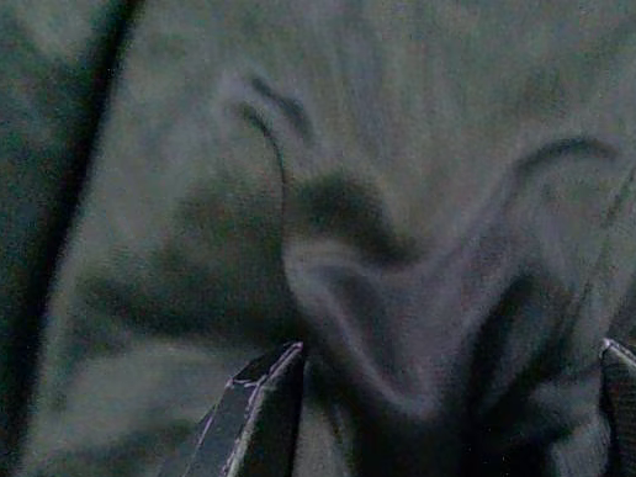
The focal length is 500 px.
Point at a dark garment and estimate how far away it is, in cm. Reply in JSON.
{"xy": [440, 194], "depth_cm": 9.0}
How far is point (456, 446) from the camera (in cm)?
9.0
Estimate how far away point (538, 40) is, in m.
0.092
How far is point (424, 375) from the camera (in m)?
0.085
